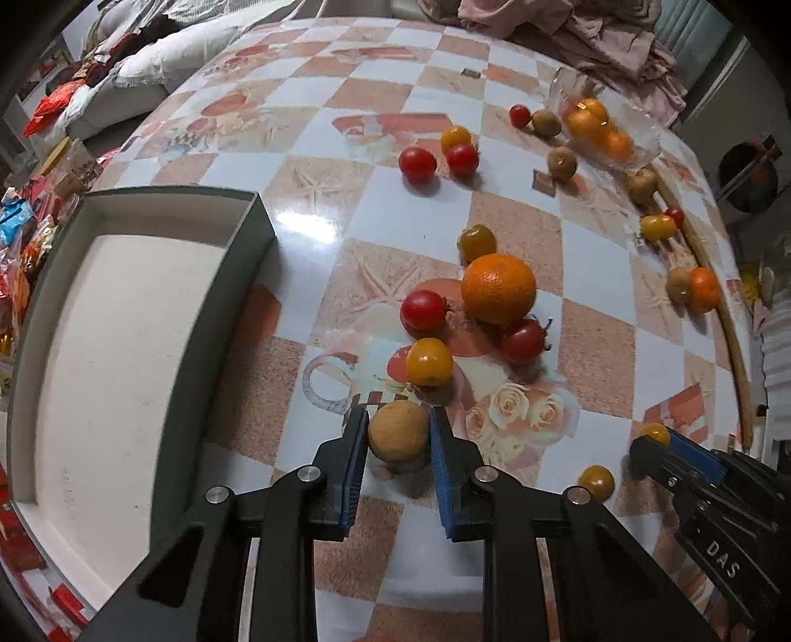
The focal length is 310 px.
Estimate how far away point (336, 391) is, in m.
0.141
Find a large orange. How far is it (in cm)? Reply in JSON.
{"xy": [498, 286], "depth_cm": 12.9}
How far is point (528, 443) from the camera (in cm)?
14.0
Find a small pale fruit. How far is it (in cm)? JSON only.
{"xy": [399, 424], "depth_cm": 10.4}
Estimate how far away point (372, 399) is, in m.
0.142
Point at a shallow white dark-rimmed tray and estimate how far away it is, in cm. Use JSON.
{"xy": [138, 300], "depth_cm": 14.1}
